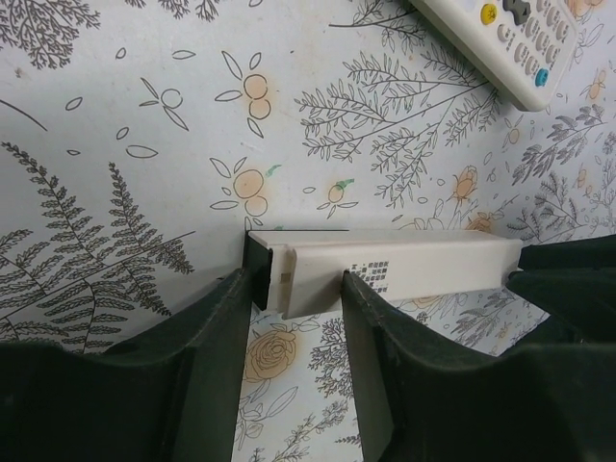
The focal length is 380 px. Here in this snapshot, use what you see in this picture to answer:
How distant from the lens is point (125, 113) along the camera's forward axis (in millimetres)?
122

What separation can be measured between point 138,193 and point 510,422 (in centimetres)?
12.8

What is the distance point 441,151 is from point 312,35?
0.09 metres

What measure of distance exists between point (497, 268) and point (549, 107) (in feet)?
0.38

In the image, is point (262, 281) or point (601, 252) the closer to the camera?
point (262, 281)

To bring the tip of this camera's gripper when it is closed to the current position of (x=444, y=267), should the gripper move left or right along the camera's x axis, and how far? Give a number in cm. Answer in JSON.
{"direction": "right", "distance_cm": 7.1}

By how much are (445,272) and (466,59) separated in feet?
0.36

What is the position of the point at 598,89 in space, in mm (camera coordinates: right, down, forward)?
(207, -100, 259)

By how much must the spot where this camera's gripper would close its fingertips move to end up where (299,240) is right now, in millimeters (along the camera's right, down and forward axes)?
(1, -16, 0)

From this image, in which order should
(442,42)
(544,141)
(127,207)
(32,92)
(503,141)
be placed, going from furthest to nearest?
(544,141), (503,141), (442,42), (127,207), (32,92)

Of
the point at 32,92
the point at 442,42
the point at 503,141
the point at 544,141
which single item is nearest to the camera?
the point at 32,92

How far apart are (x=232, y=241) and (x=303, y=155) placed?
46 millimetres

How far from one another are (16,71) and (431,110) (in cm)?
16.8

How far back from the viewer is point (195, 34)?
0.13m

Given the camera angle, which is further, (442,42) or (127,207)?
(442,42)

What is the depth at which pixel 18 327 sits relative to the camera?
0.12 metres

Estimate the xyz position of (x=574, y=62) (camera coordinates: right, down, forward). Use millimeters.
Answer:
(174, -109, 237)

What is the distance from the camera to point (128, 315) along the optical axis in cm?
14.0

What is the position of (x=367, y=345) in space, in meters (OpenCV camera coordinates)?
(0.014, 0.022, 0.077)

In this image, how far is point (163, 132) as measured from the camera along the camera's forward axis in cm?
13.0

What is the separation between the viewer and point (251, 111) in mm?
143

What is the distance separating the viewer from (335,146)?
0.17m

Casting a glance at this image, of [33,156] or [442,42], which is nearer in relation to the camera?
[33,156]

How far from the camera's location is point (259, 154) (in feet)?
0.49

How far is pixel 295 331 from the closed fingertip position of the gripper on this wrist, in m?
0.04

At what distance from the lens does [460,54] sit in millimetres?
187

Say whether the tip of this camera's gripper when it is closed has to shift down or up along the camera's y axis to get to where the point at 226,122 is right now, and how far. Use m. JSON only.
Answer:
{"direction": "up", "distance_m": 0.059}
